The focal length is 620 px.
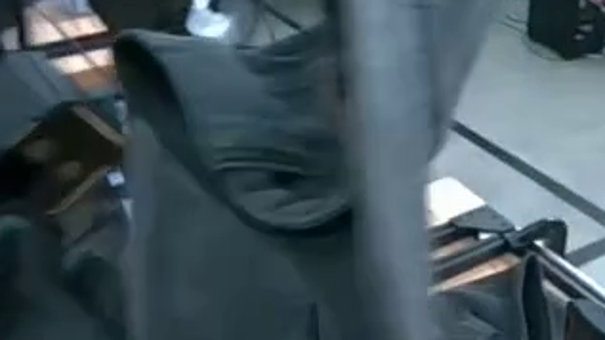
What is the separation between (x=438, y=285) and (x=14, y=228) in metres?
0.568

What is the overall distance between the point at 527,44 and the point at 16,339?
359.0 cm

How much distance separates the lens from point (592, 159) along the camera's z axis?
7.744ft

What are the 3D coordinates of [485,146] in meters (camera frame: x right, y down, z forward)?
(0.775, -0.103, 2.575)

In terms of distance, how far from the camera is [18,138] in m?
0.234

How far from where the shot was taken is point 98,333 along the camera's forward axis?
20.0 cm

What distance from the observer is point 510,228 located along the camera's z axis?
29.30 inches

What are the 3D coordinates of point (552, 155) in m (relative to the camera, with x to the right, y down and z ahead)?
(1.014, -0.063, 2.431)

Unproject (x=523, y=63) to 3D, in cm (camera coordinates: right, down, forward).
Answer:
(117.6, -56.5, 323.7)

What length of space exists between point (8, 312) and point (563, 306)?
0.544m

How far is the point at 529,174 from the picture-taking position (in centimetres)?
236.0

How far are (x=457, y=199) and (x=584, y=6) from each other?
8.685ft

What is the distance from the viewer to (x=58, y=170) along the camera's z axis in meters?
0.252

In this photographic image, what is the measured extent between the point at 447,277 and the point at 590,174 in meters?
1.841

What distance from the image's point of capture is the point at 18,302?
20.2 cm

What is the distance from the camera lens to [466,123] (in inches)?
109.06

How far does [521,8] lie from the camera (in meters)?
3.776
